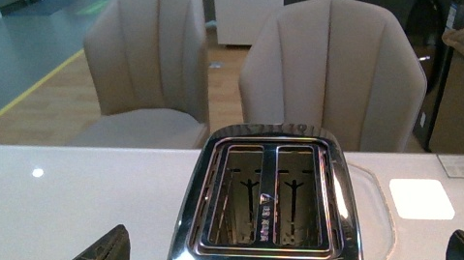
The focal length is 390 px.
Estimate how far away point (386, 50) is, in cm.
101.4
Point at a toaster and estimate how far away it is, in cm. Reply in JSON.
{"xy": [265, 259], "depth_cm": 28.7}
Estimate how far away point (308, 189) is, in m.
0.42
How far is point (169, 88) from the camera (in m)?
1.47
